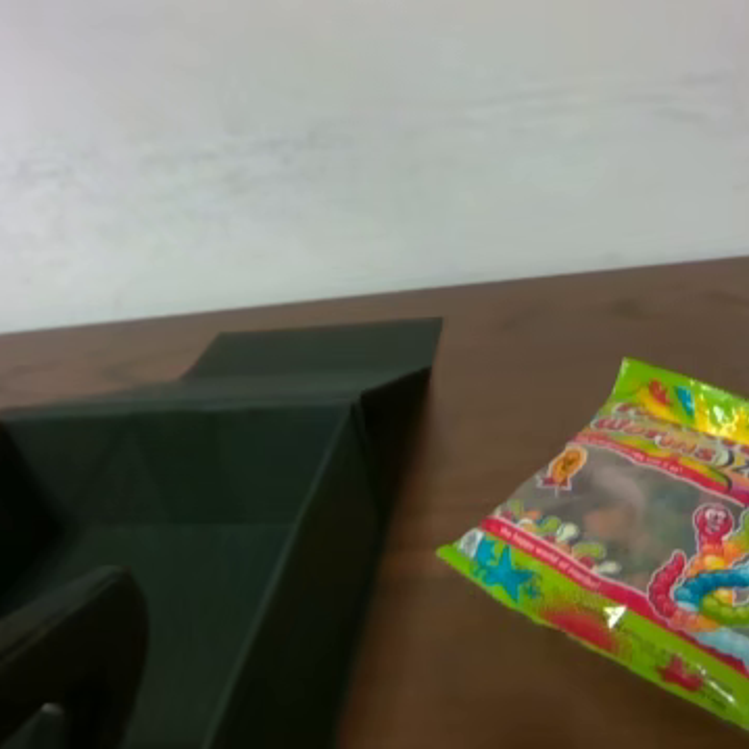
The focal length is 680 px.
Input: does the gripper need to shift right to line up with the gummy bag near (654, 543)
True or false?
Output: True
Input: From the fingertips, how far forward (along the gripper axis) is the gummy bag near (654, 543)? Use mm.
Output: Roughly 161 mm
